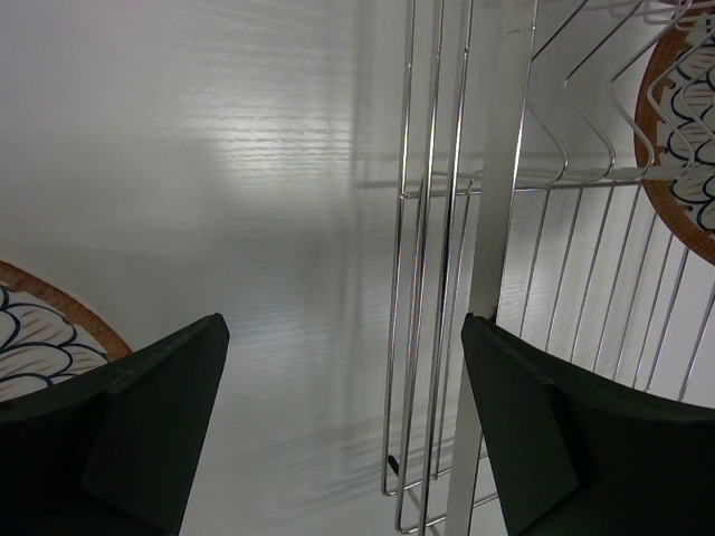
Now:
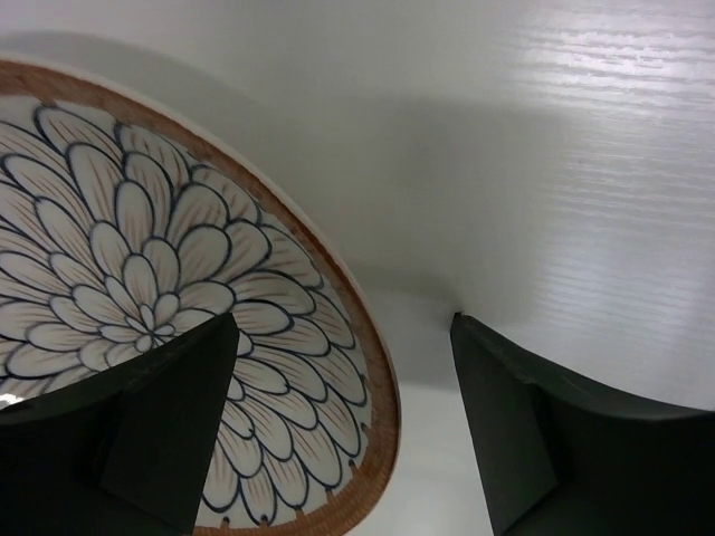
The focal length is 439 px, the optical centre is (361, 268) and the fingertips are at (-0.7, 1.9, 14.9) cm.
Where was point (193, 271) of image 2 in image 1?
out of view
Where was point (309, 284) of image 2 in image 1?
[62, 341]
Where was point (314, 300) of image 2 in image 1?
[70, 355]
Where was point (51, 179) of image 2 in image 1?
out of view
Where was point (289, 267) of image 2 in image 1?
[39, 335]
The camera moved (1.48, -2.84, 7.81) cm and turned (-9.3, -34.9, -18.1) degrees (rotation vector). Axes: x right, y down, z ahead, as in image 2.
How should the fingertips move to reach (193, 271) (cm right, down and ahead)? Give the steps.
In image 1: out of view, so can't triangulate
Depth ≈ 15.1 cm
Right of the camera = (x − centre x) × depth ÷ focal length = (193 − 361) × 15.1 ÷ 439 = -5.8 cm
Down from the camera = (y − centre y) × depth ÷ focal length = (271 − 268) × 15.1 ÷ 439 = 0.1 cm
Offset = (right, down, depth) − fingertips = (-5.8, 0.1, 15.1) − (-0.7, 1.9, 14.9) = (-5.1, -1.8, 0.2) cm
Between the fingers? no
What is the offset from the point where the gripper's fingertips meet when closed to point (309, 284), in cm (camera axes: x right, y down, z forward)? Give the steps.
In image 1: (62, 341)
Lens distortion: small
With the camera's turn undone = (62, 341) rotated by (9.3, 34.9, 18.1) degrees = (367, 221)
Disparity in y = 221 − 284 = -63 px
Pixels from centre = 221 − 268 = -47 px
Depth = (focal length × move down − pixels from centre × move ahead) ÷ disparity = (439 × (-2.84) − (-47) × 7.81) ÷ (-63) = (-1246.76 − (-367.07)) ÷ (-63) = -879.69 ÷ (-63) = 14.0 cm
Right of the camera = (x − centre x) × depth ÷ focal length = (309 − 361) × 14.0 ÷ 439 = -1.7 cm
Down from the camera = (y − centre y) × depth ÷ focal length = (284 − 268) × 14.0 ÷ 439 = 0.5 cm
Offset = (right, down, depth) − fingertips = (-1.7, 0.5, 14.0) − (-0.7, 1.9, 14.9) = (-1.0, -1.4, -0.9) cm
Between the fingers? maybe
